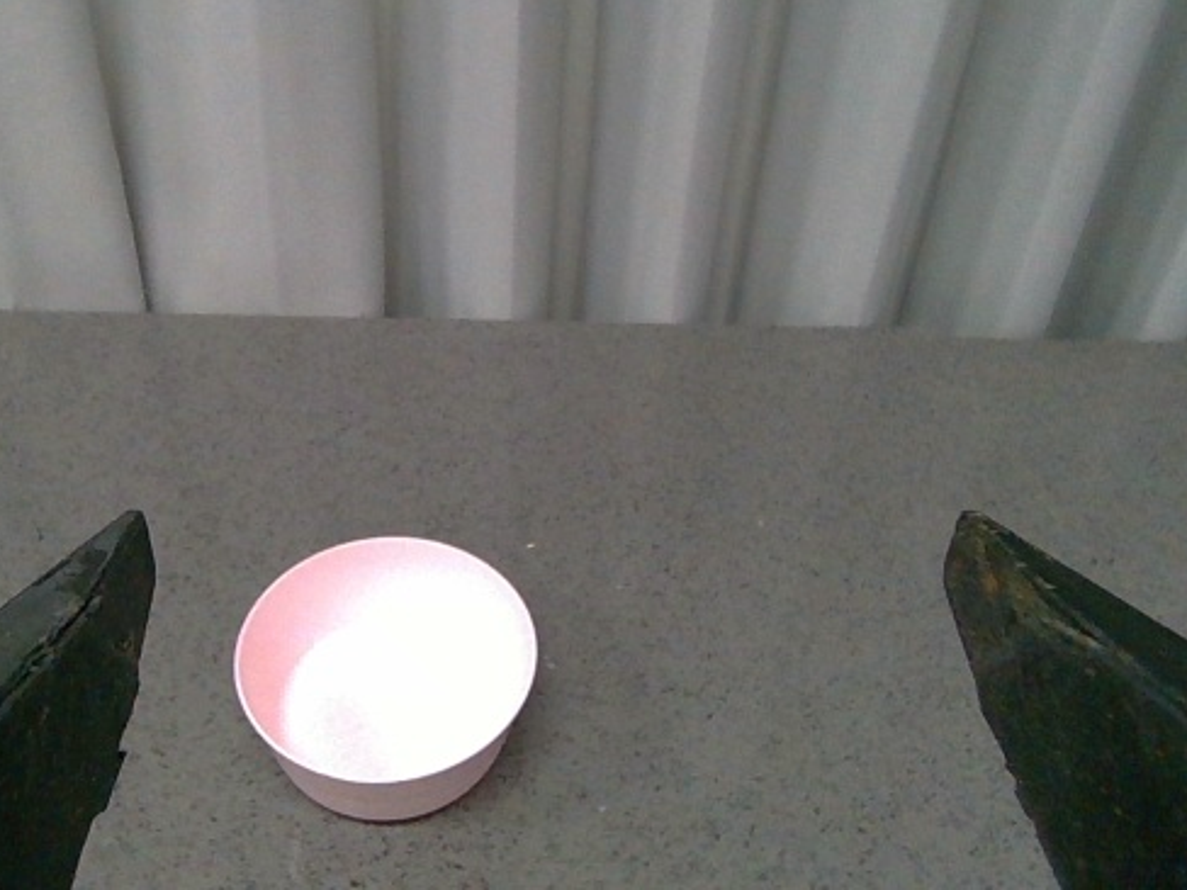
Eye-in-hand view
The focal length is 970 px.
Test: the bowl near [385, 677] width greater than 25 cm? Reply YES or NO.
NO
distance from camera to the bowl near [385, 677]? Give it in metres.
Around 0.430 m.
